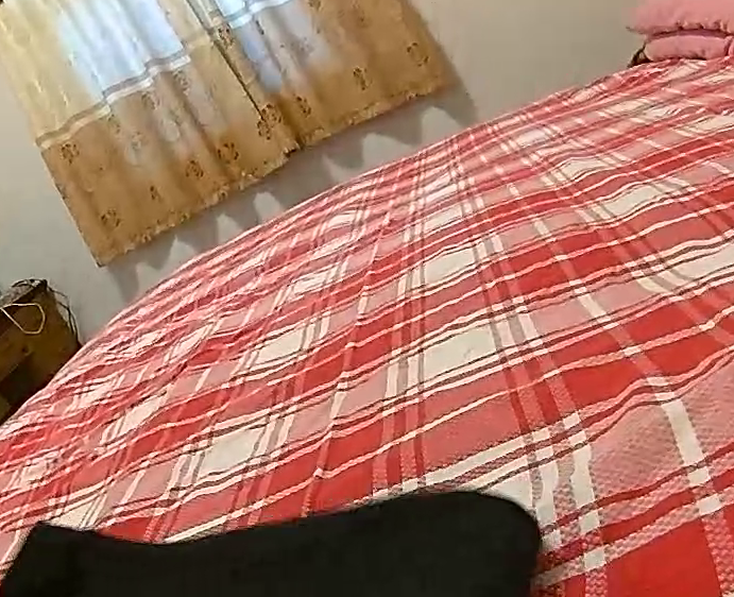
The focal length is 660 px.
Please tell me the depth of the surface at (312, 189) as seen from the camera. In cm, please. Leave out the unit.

245.8

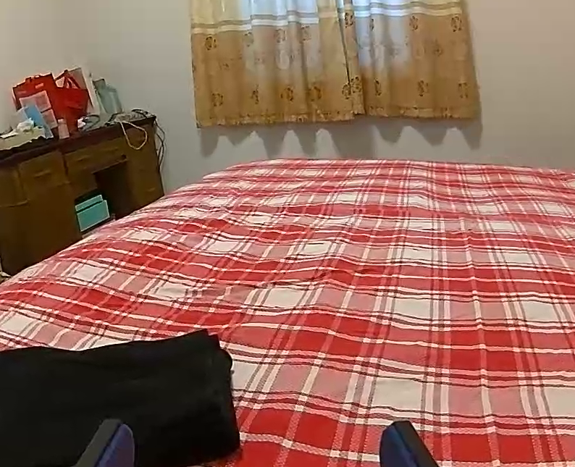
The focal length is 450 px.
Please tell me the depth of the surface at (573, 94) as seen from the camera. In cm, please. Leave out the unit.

189.2

